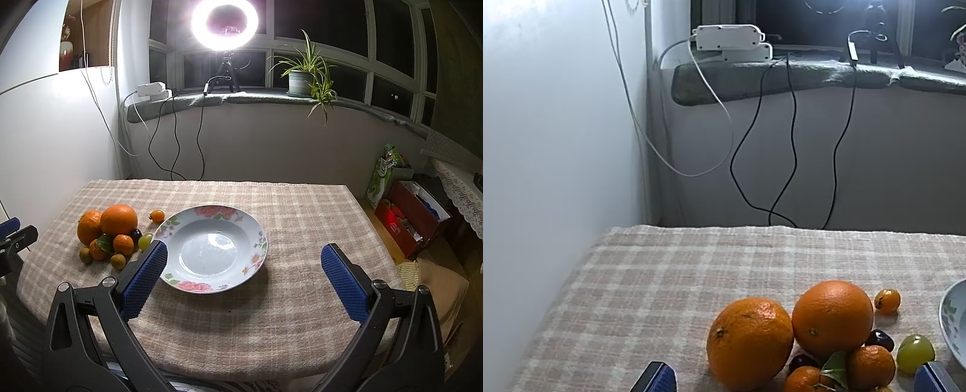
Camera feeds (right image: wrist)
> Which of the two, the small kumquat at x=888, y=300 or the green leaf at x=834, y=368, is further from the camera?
the small kumquat
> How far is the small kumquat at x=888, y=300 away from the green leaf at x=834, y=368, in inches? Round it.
about 5 in
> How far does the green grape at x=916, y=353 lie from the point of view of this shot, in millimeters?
about 248 mm
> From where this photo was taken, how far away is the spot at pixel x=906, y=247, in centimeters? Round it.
about 43 cm
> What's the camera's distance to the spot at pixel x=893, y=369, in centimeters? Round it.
about 23 cm
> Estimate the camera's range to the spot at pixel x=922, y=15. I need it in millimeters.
about 1197 mm
